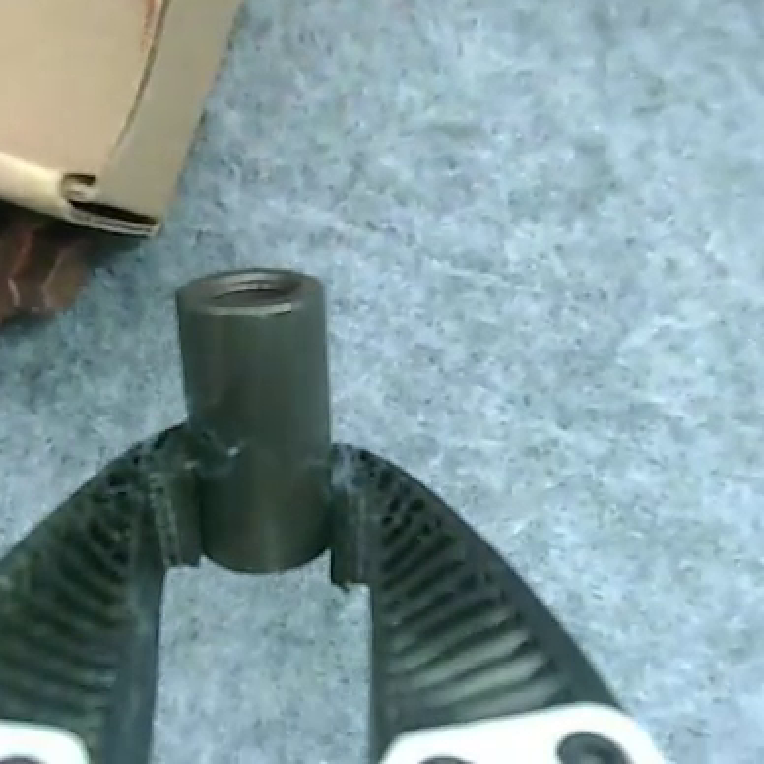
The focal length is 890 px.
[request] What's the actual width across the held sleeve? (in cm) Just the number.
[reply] 1.6
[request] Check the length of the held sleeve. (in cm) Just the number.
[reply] 3.6
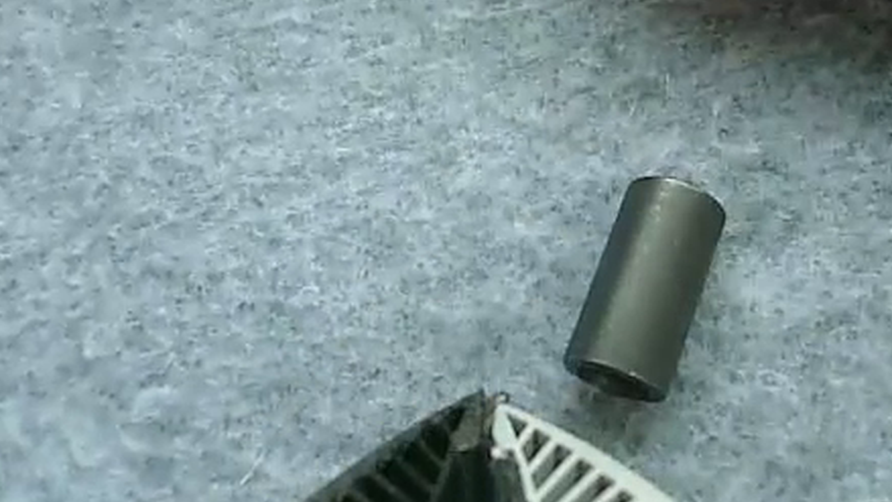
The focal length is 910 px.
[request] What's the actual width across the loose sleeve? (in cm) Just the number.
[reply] 1.7
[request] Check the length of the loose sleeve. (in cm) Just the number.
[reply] 3.6
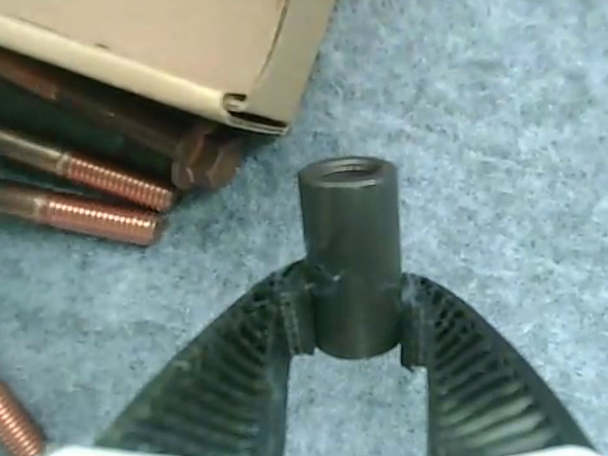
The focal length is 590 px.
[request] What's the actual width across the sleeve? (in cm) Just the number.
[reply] 1.8
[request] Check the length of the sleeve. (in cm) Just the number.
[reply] 3.9
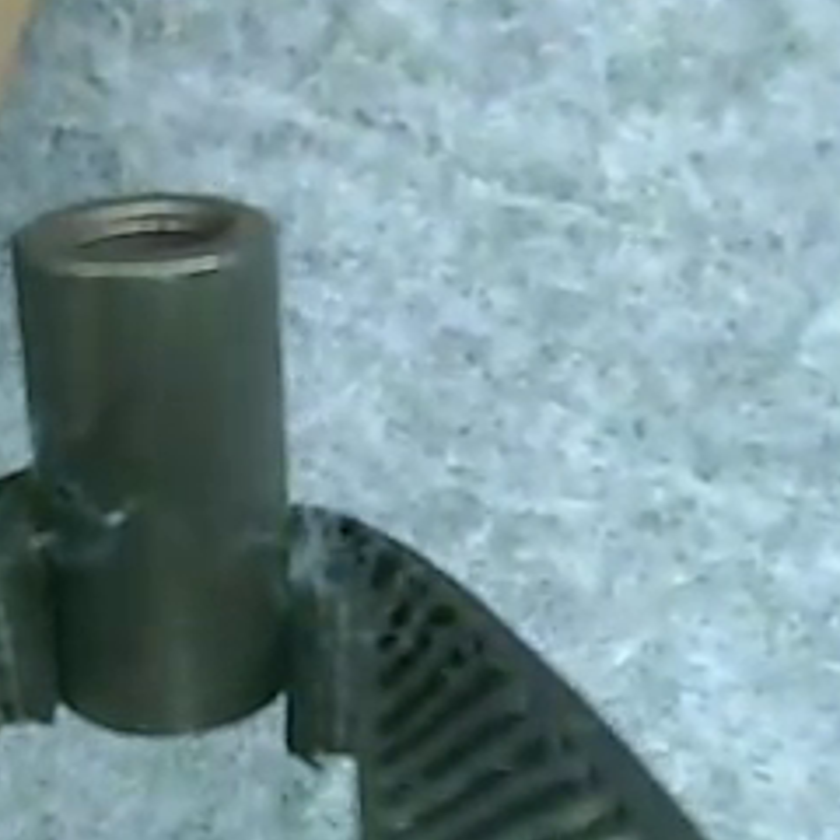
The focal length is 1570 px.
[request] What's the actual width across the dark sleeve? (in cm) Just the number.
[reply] 1.6
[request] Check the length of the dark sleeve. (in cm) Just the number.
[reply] 3.6
